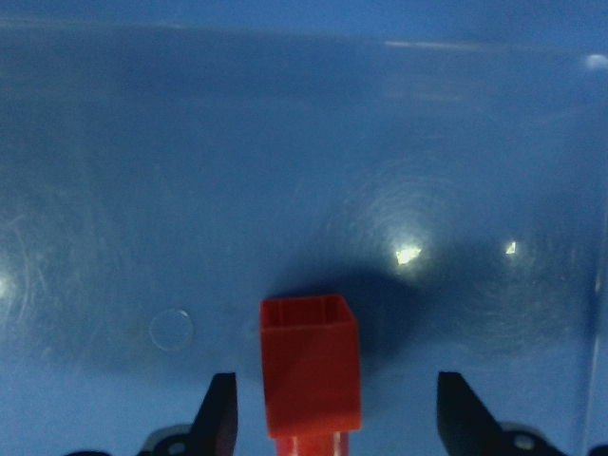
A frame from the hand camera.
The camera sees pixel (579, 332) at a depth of 182 mm.
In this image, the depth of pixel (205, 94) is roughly 155 mm.
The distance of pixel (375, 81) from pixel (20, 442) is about 190 mm.
